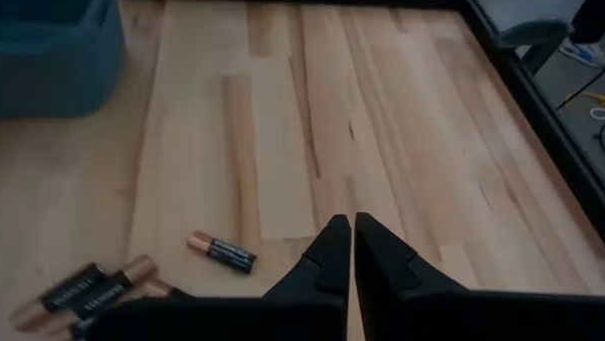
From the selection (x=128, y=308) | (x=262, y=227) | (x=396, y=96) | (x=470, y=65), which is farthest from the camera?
(x=470, y=65)

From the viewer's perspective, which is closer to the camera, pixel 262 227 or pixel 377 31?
pixel 262 227

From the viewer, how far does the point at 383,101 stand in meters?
0.338

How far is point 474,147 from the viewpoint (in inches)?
12.55

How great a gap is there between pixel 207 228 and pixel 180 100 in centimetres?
13.3

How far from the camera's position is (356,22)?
40.7 centimetres

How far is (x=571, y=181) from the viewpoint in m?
0.303

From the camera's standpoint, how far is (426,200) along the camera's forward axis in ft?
0.916

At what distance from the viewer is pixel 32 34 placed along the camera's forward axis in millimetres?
327

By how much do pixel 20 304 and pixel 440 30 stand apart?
490 mm

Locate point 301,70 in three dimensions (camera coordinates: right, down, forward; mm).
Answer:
(0, -105, 348)

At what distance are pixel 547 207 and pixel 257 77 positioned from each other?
0.985 ft

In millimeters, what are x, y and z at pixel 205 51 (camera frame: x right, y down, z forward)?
(-102, -125, 348)

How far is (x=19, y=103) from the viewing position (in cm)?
25.9

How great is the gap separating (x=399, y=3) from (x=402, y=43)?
0.080 meters

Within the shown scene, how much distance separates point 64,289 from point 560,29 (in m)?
0.541

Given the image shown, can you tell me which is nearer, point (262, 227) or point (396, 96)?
point (262, 227)

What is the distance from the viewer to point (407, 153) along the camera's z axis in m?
0.305

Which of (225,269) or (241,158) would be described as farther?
(241,158)

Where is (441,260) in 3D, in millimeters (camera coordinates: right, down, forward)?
(108, 70, 252)

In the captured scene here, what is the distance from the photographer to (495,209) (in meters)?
0.282

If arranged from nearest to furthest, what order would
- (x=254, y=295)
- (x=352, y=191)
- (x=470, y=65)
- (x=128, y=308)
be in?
(x=128, y=308)
(x=254, y=295)
(x=352, y=191)
(x=470, y=65)

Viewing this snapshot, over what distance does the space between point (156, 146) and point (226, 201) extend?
8.0 centimetres
